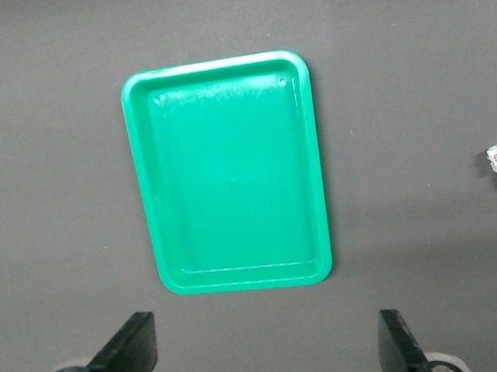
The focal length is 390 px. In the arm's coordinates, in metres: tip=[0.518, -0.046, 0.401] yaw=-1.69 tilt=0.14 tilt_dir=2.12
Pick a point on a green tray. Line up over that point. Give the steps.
Green tray: at (222, 131)
Going straight down, the gripper lands at: (316, 187)
Gap right in the image: about -0.135 m
Gap up in the image: about 0.079 m
Image right, in the arm's axes = (cos(yaw), sin(yaw)) = (cos(-1.69), sin(-1.69)) = (-0.119, -0.993)
Image up, in the arm's axes = (-sin(yaw), cos(yaw)) = (0.993, -0.119)
Move = gap right * image right + gap up * image up = -0.135 * (-0.119, -0.993) + 0.079 * (0.993, -0.119) = (0.095, 0.125) m
New position = tip + move = (0.518, -0.046) + (0.095, 0.125) = (0.613, 0.079) m
Distance to move = sqrt(0.095^2 + 0.125^2) = 0.157 m
Lined up already (within 0.02 m)? 0.157 >= 0.02, so no
